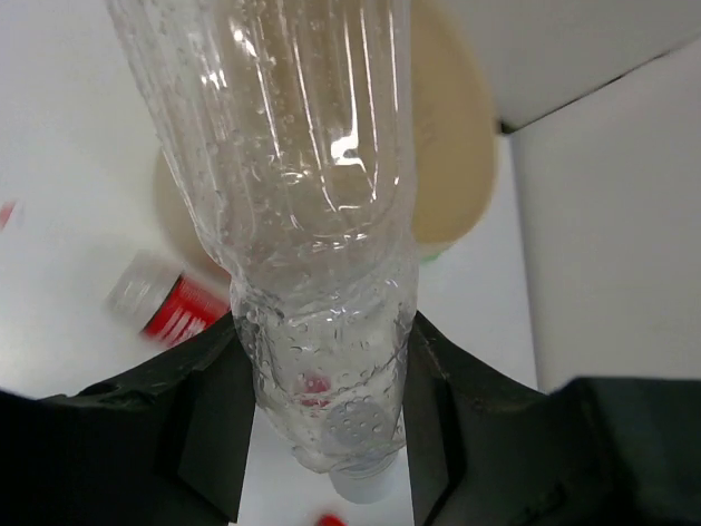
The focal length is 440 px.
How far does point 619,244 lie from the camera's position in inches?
27.05

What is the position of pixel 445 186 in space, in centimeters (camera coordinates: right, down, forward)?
(8.0, -6.5, 37.3)

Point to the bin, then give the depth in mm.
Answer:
(449, 139), 392 mm

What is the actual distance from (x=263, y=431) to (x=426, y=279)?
1.020 feet

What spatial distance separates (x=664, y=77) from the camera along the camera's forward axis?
26.63 inches

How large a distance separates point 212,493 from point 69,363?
0.332 meters

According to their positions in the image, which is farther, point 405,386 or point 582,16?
point 582,16

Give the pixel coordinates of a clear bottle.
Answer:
[315,217]

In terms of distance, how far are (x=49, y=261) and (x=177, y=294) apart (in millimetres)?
113

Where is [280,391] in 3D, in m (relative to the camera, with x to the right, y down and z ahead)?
(-0.020, 0.037, 0.124)

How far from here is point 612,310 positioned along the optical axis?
67.7 centimetres

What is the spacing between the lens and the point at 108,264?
388mm

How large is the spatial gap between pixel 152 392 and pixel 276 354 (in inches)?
1.95

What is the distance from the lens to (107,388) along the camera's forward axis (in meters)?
0.076

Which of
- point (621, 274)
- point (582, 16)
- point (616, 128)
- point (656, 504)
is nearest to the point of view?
point (656, 504)

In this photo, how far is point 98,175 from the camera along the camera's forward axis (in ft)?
1.304

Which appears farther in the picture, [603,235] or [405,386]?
[603,235]

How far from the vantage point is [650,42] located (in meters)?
0.658

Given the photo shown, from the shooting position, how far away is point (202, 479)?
8.7cm

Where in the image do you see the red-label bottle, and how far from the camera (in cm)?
(171, 307), 35.4 cm
